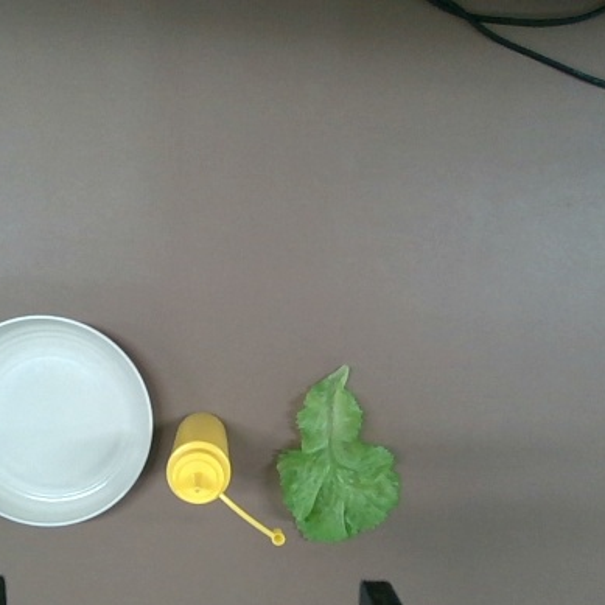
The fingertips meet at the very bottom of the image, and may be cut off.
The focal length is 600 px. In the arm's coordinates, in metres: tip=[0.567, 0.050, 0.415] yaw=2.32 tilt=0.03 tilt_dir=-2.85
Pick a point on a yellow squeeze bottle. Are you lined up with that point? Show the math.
Yellow squeeze bottle: at (198, 473)
Spot straight below the gripper: (207, 398)
Offset right in the image ≈ -0.005 m
Offset up in the image ≈ -0.036 m
Image right, in the arm's axes = (cos(yaw), sin(yaw)) = (cos(2.32), sin(2.32)) = (-0.681, 0.732)
Image up, in the arm's axes = (-sin(yaw), cos(yaw)) = (-0.732, -0.681)
Move = offset right · image right + offset up · image up = -0.005 · (-0.681, 0.732) + (-0.036) · (-0.732, -0.681) = (0.030, 0.021) m
Target = tip + move = (0.567, 0.050) + (0.030, 0.021) = (0.597, 0.071) m
Length of the move = √(0.030² + 0.021²) = 0.037 m
Lined up (within 0.02 m)? 0.037 ≥ 0.02, so no
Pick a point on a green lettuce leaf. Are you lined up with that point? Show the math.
Green lettuce leaf: at (339, 481)
Spot straight below the gripper: (207, 398)
Offset right in the image ≈ 0.127 m
Offset up in the image ≈ -0.082 m
Image right, in the arm's axes = (cos(yaw), sin(yaw)) = (cos(2.32), sin(2.32)) = (-0.681, 0.732)
Image up, in the arm's axes = (-sin(yaw), cos(yaw)) = (-0.732, -0.681)
Move = offset right · image right + offset up · image up = 0.127 · (-0.681, 0.732) + (-0.082) · (-0.732, -0.681) = (-0.026, 0.149) m
Target = tip + move = (0.567, 0.050) + (-0.026, 0.149) = (0.541, 0.199) m
Length of the move = √((-0.026)² + 0.149²) = 0.151 m
Lined up (within 0.02 m)? 0.151 ≥ 0.02, so no
